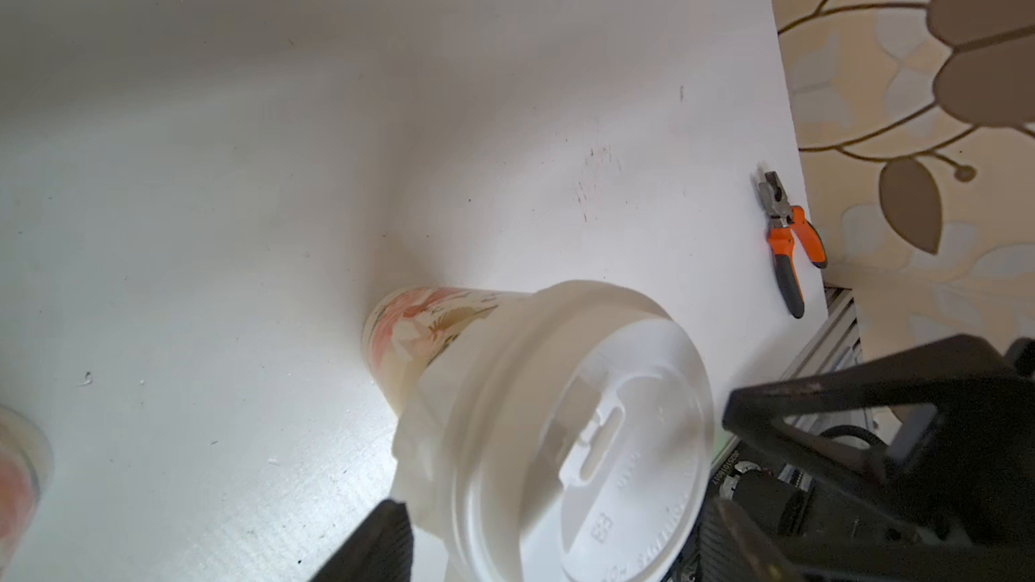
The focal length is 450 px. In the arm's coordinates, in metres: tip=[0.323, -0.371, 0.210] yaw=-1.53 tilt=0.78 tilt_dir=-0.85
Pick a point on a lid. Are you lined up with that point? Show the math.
Lid: at (589, 457)
Going straight down, the gripper lands at: (523, 496)
Offset right in the image ~ 0.020 m
Offset up in the image ~ 0.004 m
Image right, in the arm's axes = (cos(yaw), sin(yaw)) = (cos(-1.53), sin(-1.53)) = (0.041, -0.999)
Image up, in the arm's axes = (-sin(yaw), cos(yaw)) = (0.999, 0.041)
Move = offset right * image right + offset up * image up = 0.020 * (0.041, -0.999) + 0.004 * (0.999, 0.041) = (0.005, -0.020) m
New position = tip + move = (0.323, -0.371) + (0.005, -0.020) = (0.328, -0.391) m
Length of the move = sqrt(0.005**2 + (-0.020)**2) = 0.021 m
Lined up (within 0.02 m)? 0.021 >= 0.02, so no
